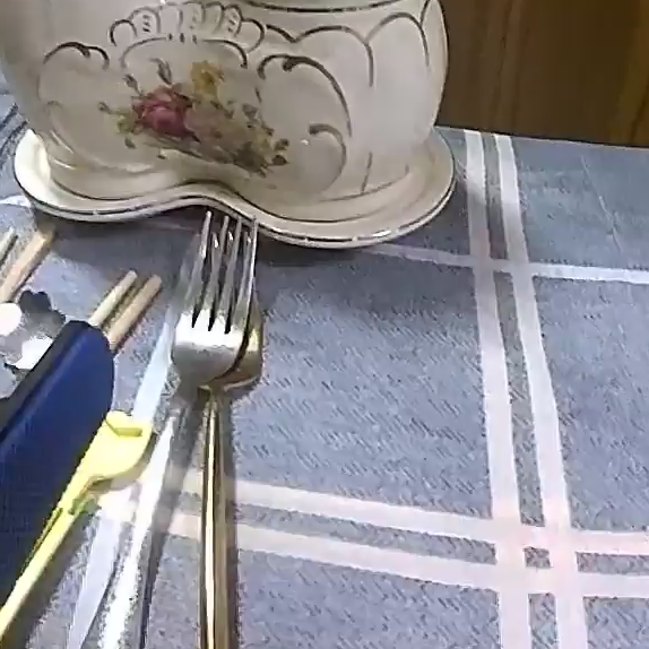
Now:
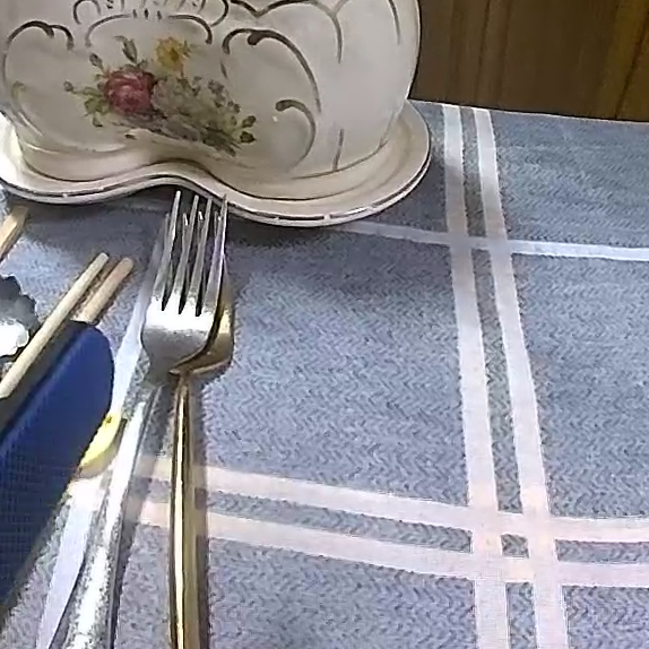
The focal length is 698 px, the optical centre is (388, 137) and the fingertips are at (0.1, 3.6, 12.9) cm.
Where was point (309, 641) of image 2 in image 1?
out of view
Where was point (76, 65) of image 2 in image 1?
[111, 85]
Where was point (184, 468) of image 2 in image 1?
[214, 481]
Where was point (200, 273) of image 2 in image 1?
[230, 292]
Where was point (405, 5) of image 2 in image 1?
[434, 33]
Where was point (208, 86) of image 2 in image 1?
[242, 109]
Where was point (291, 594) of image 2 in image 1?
[318, 603]
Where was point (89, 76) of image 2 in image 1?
[124, 97]
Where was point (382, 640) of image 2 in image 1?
[408, 648]
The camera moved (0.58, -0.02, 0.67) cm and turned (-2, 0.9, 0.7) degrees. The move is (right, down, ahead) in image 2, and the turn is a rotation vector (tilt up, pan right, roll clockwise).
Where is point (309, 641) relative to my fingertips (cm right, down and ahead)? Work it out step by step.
In image 1: out of view, so can't triangulate
Estimated depth: about 13.9 cm
Right of the camera: about -2.0 cm
Down from the camera: about 12.5 cm
From the fingertips = (right, down, depth) - fingertips = (-2.0, 12.5, 13.9) - (0.1, 3.6, 12.9) = (-2.1, 8.9, 1.0) cm
Would closing now pinch that exact spot? no
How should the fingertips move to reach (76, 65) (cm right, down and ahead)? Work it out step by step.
In image 1: (111, 85)
Lens distortion: too large to triangulate
Estimated depth: about 21.4 cm
Right of the camera: about -10.4 cm
Down from the camera: about -2.4 cm
From the fingertips = (right, down, depth) - fingertips = (-10.4, -2.4, 21.4) - (0.1, 3.6, 12.9) = (-10.5, -6.0, 8.5) cm
Would closing now pinch that exact spot? no
